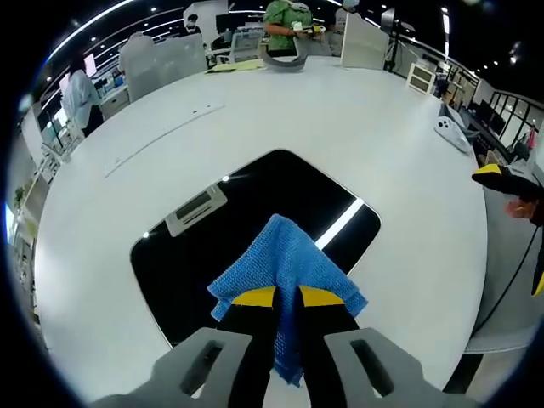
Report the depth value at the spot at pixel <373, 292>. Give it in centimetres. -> roughly 13.1 centimetres
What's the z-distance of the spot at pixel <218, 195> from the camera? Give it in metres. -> roughly 0.180 metres
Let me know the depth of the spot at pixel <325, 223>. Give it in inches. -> roughly 6.5 inches
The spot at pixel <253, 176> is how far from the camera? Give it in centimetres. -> roughly 19.7 centimetres
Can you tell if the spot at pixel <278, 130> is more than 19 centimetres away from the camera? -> yes
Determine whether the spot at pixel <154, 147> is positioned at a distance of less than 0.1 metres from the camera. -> no
